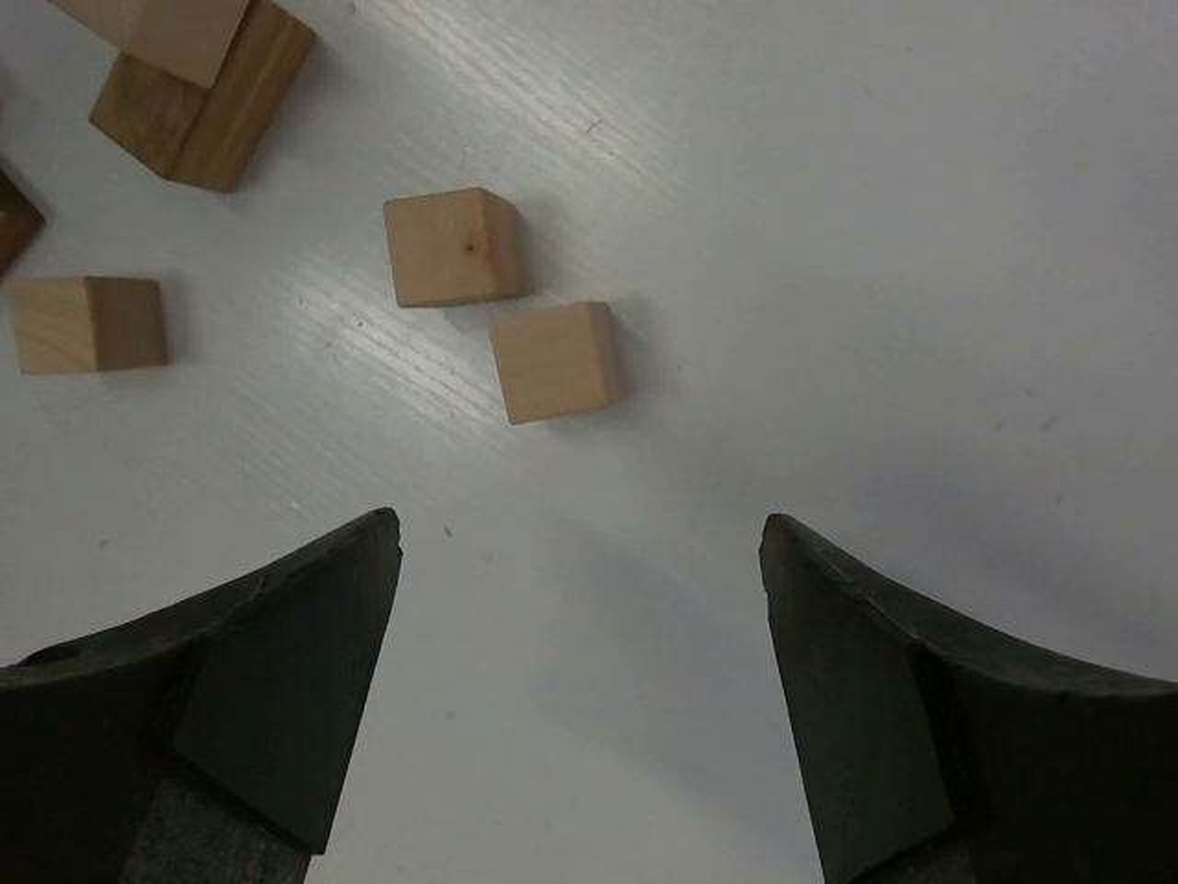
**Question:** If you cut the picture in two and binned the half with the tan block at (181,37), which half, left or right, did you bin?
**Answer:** Left

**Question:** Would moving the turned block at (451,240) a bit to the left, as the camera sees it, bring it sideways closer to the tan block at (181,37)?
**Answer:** Yes

